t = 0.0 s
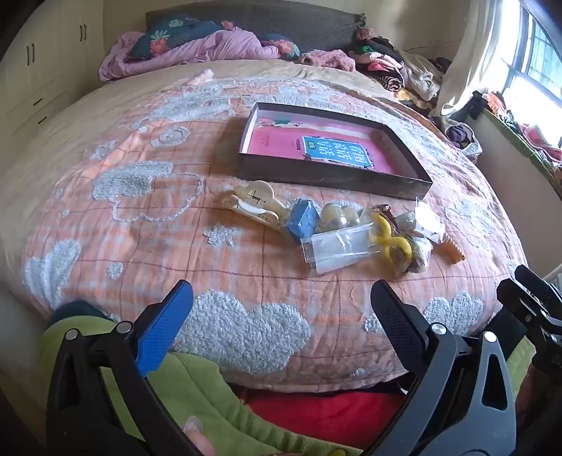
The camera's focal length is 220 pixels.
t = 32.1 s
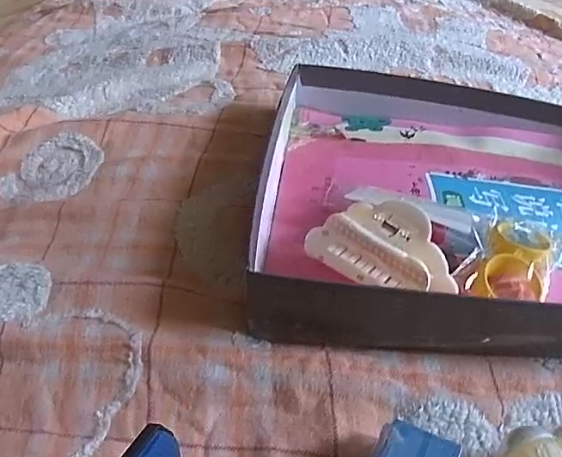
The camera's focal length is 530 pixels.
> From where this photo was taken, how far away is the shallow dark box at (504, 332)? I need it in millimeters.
~218 mm
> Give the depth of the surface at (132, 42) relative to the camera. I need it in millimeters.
~517 mm
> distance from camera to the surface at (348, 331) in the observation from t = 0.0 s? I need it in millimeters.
~189 mm
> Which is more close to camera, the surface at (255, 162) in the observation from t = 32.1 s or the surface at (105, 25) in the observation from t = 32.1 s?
the surface at (255, 162) in the observation from t = 32.1 s
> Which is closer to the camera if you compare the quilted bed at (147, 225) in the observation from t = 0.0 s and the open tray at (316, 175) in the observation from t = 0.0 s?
the quilted bed
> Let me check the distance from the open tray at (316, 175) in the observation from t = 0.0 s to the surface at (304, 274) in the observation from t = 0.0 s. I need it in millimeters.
~135 mm
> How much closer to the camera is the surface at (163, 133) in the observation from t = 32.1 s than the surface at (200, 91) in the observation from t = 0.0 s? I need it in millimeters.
180 mm
